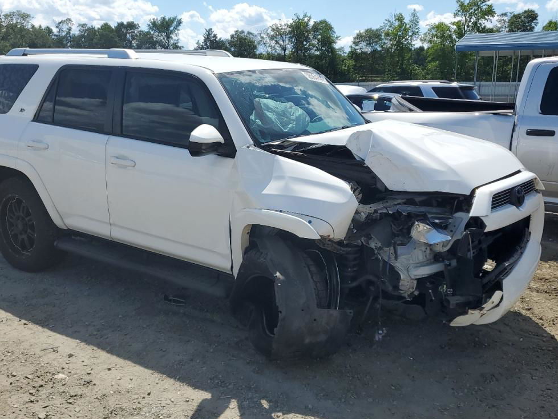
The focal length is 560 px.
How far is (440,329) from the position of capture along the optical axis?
14.1 feet

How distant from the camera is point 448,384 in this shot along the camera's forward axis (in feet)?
11.7

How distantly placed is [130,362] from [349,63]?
158 feet

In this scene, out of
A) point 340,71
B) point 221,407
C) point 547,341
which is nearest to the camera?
point 221,407

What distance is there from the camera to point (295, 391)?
344 centimetres

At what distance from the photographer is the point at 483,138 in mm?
6573

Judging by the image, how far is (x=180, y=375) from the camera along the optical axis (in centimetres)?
361

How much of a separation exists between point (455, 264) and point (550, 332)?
55.2 inches

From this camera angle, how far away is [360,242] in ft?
11.4

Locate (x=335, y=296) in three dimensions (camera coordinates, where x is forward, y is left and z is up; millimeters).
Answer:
(3516, -354, -544)

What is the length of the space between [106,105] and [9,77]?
1.45m

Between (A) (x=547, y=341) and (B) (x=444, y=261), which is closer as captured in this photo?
(B) (x=444, y=261)

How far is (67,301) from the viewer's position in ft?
15.4

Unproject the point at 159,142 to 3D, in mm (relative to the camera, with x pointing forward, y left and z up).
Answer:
(4134, 898, 504)

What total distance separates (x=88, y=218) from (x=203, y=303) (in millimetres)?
1211

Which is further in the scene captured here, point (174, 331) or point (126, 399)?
point (174, 331)

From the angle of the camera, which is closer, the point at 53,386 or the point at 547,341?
the point at 53,386

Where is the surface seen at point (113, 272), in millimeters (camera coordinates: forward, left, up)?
(5353, 1611, -612)

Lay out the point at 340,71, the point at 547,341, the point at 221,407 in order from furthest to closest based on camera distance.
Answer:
the point at 340,71 → the point at 547,341 → the point at 221,407

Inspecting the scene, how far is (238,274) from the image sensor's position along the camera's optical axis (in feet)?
11.9

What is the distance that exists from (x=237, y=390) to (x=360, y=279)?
3.35 ft

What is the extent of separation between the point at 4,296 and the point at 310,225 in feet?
10.2

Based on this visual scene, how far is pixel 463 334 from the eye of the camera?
4.21 meters
